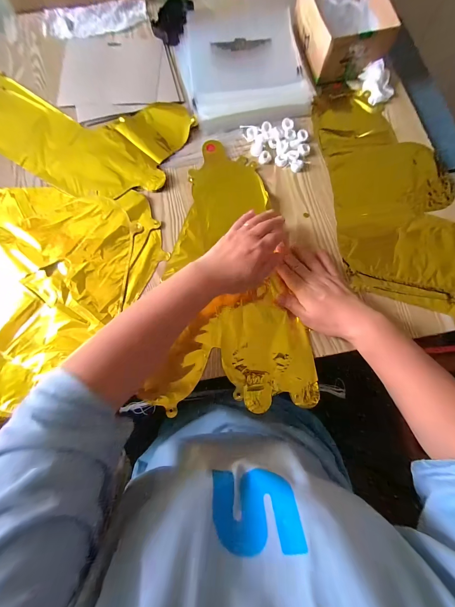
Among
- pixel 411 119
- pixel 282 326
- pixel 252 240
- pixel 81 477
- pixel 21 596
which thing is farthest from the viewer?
pixel 411 119

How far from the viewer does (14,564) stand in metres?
0.14

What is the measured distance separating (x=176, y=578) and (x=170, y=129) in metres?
0.58

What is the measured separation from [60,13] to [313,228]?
728 mm

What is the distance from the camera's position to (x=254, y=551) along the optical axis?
7.02 inches

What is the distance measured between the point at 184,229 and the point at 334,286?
251mm

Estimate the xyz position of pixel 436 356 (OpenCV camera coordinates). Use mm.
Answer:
(599, 151, 691)

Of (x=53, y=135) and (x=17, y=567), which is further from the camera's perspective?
(x=53, y=135)

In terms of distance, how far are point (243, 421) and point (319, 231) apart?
341 mm

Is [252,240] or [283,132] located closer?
[252,240]

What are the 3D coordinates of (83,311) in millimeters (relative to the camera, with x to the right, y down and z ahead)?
(-219, 13, 367)

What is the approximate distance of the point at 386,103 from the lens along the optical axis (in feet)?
1.50

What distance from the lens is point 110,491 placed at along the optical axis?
0.21 m

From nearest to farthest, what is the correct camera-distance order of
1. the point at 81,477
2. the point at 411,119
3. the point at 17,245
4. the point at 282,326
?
the point at 81,477 < the point at 282,326 < the point at 17,245 < the point at 411,119

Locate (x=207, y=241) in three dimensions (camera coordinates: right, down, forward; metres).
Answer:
(-0.032, -0.101, 0.394)

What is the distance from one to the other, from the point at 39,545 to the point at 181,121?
575mm

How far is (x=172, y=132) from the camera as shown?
0.44m

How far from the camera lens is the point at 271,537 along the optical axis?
0.19m

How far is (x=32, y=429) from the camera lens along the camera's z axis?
7.45 inches

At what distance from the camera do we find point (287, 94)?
0.45 m

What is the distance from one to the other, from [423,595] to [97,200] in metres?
0.57

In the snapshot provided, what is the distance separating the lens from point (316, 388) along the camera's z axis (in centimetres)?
33.5

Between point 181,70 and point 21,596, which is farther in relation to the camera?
point 181,70
